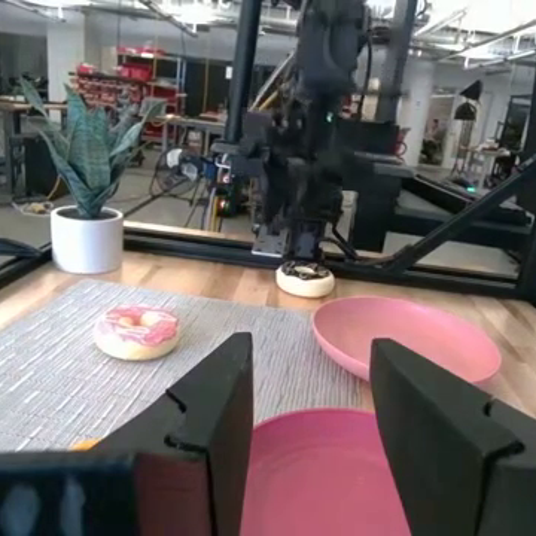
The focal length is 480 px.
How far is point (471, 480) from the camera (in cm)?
6.6
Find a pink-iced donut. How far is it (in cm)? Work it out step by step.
Position in the image: (137, 331)
Edge pixels: (93, 333), (179, 333)
Span in the image = 179 - 93 = 86 px
True span ≈ 8.4 cm
Distance from the camera = focal length * true span / span in the image = 480 * 8.4 / 86 = 46.9 cm
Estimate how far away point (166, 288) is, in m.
0.648
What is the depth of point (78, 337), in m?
0.491
